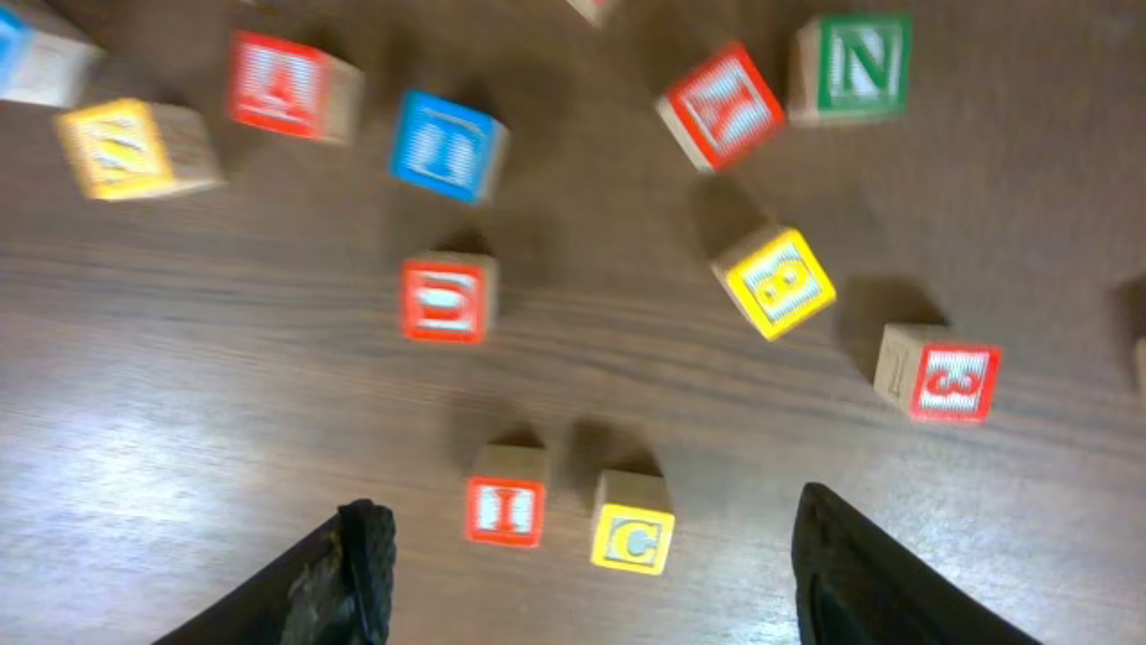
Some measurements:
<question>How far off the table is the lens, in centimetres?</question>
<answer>24.3</answer>
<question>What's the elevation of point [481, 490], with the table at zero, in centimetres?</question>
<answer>3.0</answer>
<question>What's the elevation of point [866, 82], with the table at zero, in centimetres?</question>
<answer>3.1</answer>
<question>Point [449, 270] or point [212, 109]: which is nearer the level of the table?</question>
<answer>point [212, 109]</answer>
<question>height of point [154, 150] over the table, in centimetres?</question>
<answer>3.1</answer>
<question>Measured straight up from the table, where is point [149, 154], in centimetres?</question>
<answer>3.1</answer>
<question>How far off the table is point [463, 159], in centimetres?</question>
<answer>3.1</answer>
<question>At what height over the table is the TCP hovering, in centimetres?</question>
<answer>15.9</answer>
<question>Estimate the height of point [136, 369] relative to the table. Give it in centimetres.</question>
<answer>0.0</answer>
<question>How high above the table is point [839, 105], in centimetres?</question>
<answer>3.0</answer>
